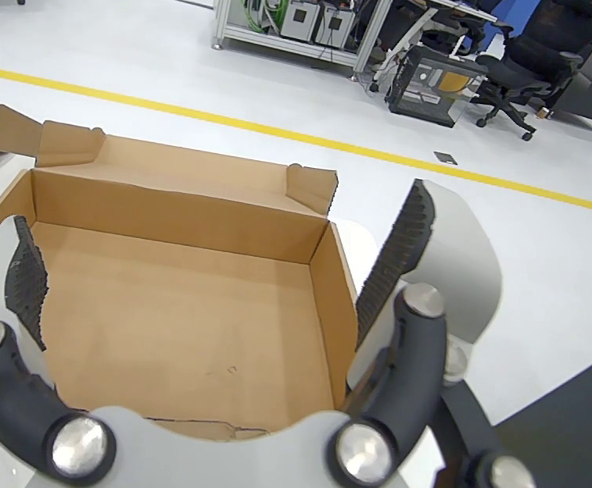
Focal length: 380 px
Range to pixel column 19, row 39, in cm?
Close to 192.6 cm.
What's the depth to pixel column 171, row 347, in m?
I'd say 0.322 m.
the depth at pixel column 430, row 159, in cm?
The camera is 235.3 cm from pixel column 430, row 159.
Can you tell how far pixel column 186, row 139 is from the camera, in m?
Its depth is about 1.736 m.
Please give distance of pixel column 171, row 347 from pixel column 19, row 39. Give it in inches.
That's roughly 104.9 in.
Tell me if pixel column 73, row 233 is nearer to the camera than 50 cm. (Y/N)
Y
